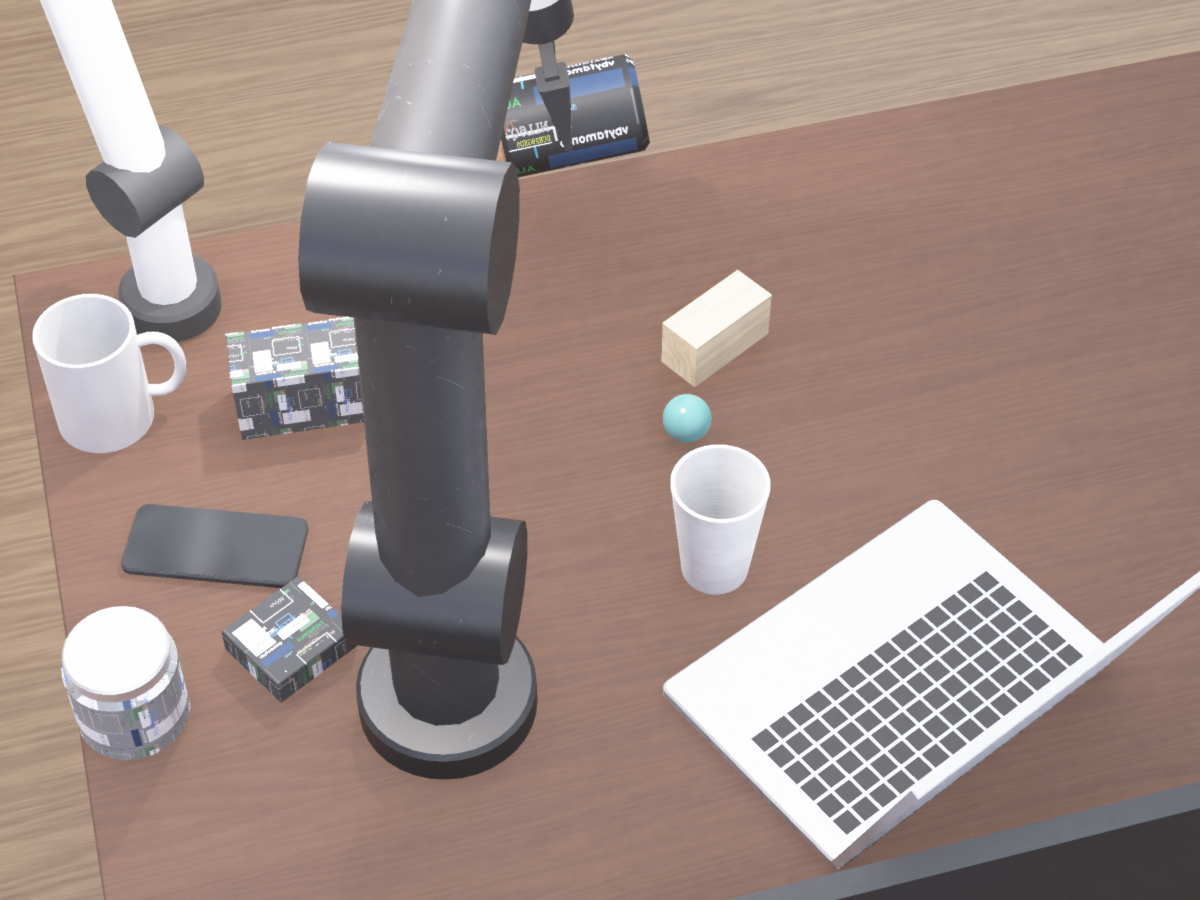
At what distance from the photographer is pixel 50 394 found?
191.6cm

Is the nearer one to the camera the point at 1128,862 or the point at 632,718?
the point at 1128,862

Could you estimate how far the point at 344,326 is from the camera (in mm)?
1945

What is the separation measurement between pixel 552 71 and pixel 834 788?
25.32 inches

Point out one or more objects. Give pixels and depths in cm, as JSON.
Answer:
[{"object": "phone", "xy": [215, 545], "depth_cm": 187.4}, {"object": "mug", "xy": [106, 387], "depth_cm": 188.9}]

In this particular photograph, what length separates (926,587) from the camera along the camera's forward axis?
1841 millimetres

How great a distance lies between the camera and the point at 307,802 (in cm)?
172.4

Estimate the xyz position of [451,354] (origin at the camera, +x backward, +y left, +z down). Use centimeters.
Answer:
(-142.7, 9.6, -6.2)

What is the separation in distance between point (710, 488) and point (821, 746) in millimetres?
238

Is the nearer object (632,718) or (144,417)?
(632,718)

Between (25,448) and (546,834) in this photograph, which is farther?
(25,448)

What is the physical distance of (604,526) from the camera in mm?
1897

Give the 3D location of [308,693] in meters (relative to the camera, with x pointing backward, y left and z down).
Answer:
(-1.788, 0.236, 0.197)

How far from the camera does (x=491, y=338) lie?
2.037m

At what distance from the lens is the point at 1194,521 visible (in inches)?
74.83

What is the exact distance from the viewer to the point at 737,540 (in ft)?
5.852

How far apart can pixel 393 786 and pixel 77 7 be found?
678 millimetres

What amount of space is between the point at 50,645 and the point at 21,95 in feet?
3.395
